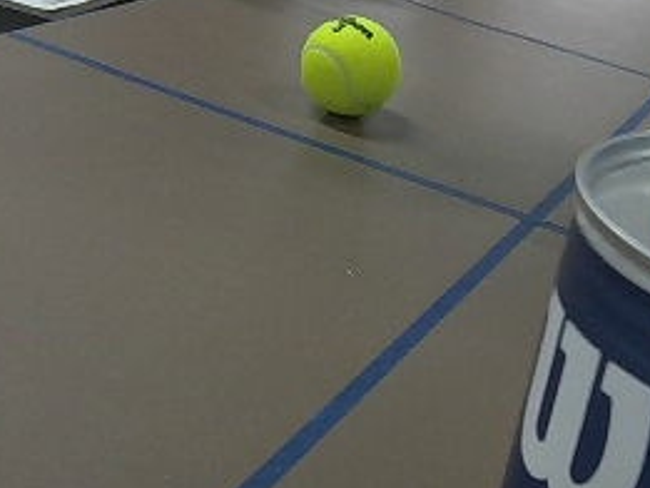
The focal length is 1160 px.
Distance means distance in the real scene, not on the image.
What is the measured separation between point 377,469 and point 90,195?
259 mm

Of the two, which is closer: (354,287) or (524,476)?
(524,476)

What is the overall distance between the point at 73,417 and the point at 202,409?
0.050 metres

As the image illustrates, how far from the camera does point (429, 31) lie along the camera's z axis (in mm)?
1039

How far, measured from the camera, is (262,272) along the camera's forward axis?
58.9 centimetres

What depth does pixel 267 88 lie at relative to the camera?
835 mm

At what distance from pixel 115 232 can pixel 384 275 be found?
13.7cm

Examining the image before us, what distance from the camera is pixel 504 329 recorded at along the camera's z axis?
1.874 ft

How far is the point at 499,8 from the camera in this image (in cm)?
115.6

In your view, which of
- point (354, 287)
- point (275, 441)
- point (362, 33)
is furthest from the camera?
point (362, 33)

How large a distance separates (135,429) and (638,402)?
31.7 cm

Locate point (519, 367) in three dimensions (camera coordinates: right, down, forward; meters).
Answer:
(0.092, 0.058, 0.541)

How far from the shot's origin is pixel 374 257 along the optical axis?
0.624 m

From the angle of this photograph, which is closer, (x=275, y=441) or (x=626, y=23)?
(x=275, y=441)

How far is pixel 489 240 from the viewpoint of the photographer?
66.6cm

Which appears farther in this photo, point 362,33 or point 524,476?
point 362,33

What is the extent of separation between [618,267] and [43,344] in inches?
14.71

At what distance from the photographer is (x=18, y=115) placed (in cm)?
72.0

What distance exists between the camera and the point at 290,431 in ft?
1.549

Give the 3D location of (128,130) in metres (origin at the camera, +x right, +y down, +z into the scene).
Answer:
(-0.117, -0.068, 0.726)

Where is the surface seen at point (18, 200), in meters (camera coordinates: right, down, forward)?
(-0.155, -0.022, 0.623)

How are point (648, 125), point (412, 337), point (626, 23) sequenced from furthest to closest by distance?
point (626, 23), point (648, 125), point (412, 337)

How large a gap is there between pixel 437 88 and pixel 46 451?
0.531 meters
